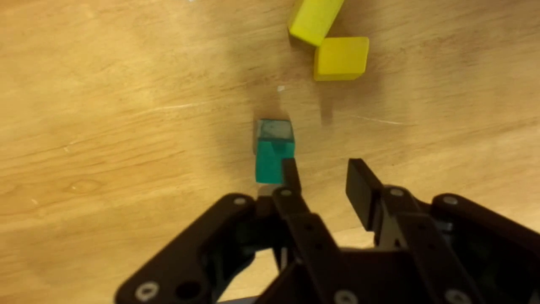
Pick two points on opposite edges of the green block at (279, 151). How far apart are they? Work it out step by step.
Physical span ≈ 2.3 cm
Edges: (256, 151), (294, 152)
Span in the image = √((294 − 256)² + (152 − 151)²) = 38 px
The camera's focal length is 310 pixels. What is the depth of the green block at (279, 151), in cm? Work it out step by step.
Depth = focal length × physical span / span in the image = 310 × 2.3 / 38 = 18.8 cm
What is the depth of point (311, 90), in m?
0.21
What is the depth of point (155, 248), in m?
0.29
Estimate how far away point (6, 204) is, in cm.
25.7
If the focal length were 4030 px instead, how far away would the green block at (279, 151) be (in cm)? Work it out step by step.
Depth = focal length × physical span / span in the image = 4030 × 2.3 / 38 = 243.9 cm
